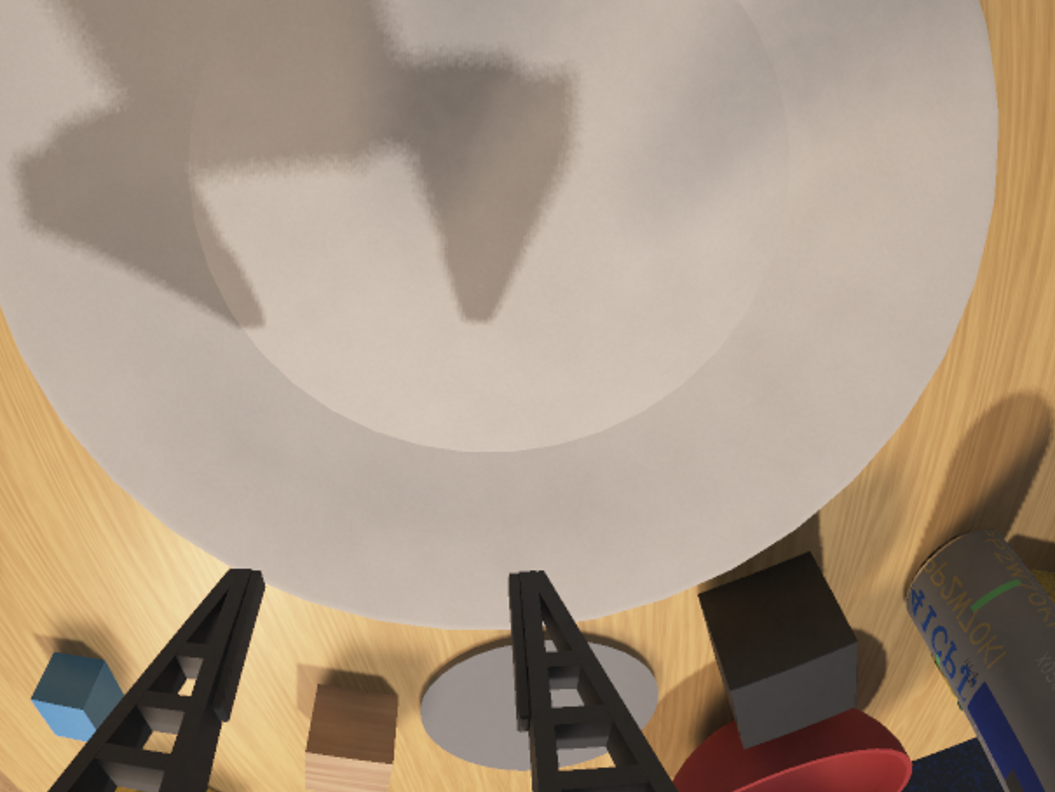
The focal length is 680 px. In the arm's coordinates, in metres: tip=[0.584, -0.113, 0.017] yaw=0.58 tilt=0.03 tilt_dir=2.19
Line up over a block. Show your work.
Block: pixel (351, 742)
Spot straight below the gripper: (405, 418)
Gap right in the image ≈ -0.030 m
Gap up in the image ≈ -0.135 m
Image right, in the arm's axes = (cos(yaw), sin(yaw)) = (cos(0.58), sin(0.58)) = (0.836, 0.548)
Image up, in the arm's axes = (-sin(yaw), cos(yaw)) = (-0.548, 0.836)
Move = gap right × image right + gap up × image up = -0.030 × (0.836, 0.548) + (-0.135) × (-0.548, 0.836) = (0.049, -0.129) m
Goal = tip + move = (0.584, -0.113) + (0.049, -0.129) = (0.633, -0.242) m
Length of the move = √(0.049² + (-0.129)²) = 0.138 m
Lined up already (within 0.02 m)? 0.138 ≥ 0.02, so no
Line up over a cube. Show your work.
Cube: pixel (75, 695)
Spot straight below the gripper: (405, 418)
Gap right in the image ≈ -0.152 m
Gap up in the image ≈ -0.129 m
Image right, in the arm's axes = (cos(yaw), sin(yaw)) = (cos(0.58), sin(0.58)) = (0.836, 0.548)
Image up, in the arm's axes = (-sin(yaw), cos(yaw)) = (-0.548, 0.836)
Move = gap right × image right + gap up × image up = -0.152 × (0.836, 0.548) + (-0.129) × (-0.548, 0.836) = (-0.056, -0.191) m
Goal = tip + move = (0.584, -0.113) + (-0.056, -0.191) = (0.528, -0.304) m
Length of the move = √((-0.056)² + (-0.191)²) = 0.199 m
Lined up already (within 0.02 m)? 0.199 ≥ 0.02, so no
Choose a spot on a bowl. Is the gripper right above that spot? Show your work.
Bowl: pixel (806, 785)
Spot straight below the gripper: (405, 418)
Gap right in the image ≈ 0.192 m
Gap up in the image ≈ -0.226 m
Image right, in the arm's axes = (cos(yaw), sin(yaw)) = (cos(0.58), sin(0.58)) = (0.836, 0.548)
Image up, in the arm's axes = (-sin(yaw), cos(yaw)) = (-0.548, 0.836)
Move = gap right × image right + gap up × image up = 0.192 × (0.836, 0.548) + (-0.226) × (-0.548, 0.836) = (0.284, -0.084) m
Goal = tip + move = (0.584, -0.113) + (0.284, -0.084) = (0.868, -0.197) m
Length of the move = √(0.284² + (-0.084)²) = 0.296 m
Lined up (within 0.02 m)? 0.296 ≥ 0.02, so no
